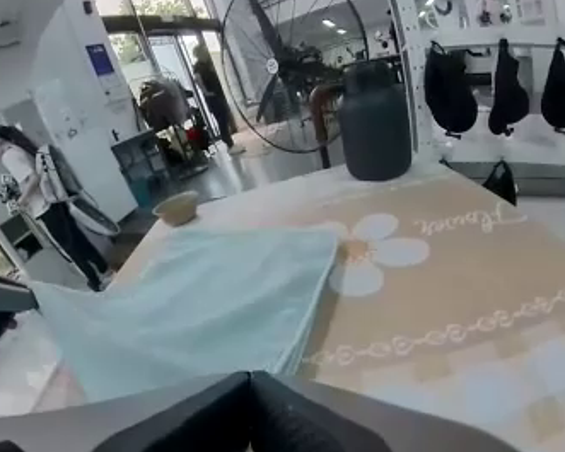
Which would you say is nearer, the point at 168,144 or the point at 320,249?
the point at 320,249

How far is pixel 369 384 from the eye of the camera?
181 millimetres

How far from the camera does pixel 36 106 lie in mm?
1794

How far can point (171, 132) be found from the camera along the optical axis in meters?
3.609

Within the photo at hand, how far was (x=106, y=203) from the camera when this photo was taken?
8.130ft

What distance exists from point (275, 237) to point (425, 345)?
24.6 cm

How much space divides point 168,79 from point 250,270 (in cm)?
431.2

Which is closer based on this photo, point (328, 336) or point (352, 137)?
point (328, 336)

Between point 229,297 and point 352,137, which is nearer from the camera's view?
point 229,297

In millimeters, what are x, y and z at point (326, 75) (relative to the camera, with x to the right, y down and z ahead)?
(181, -583, 934)

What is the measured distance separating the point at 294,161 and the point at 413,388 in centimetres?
247.2

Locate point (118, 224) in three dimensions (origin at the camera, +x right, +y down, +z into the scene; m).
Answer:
(-1.901, -0.043, 2.637)

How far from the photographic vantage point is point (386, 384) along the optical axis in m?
0.177

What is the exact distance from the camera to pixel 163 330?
265 mm

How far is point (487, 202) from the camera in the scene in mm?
350

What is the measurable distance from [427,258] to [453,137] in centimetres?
68.2

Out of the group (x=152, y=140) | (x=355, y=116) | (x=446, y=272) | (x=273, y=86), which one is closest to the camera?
(x=446, y=272)

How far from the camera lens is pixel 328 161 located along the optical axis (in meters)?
1.267

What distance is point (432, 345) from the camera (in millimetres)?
196

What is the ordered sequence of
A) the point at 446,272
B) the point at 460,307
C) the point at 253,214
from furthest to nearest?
the point at 253,214
the point at 446,272
the point at 460,307

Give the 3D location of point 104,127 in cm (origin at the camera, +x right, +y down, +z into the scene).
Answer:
(-223.8, -132.2, 275.1)

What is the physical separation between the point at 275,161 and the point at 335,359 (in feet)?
8.570

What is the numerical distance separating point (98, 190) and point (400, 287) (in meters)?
3.071
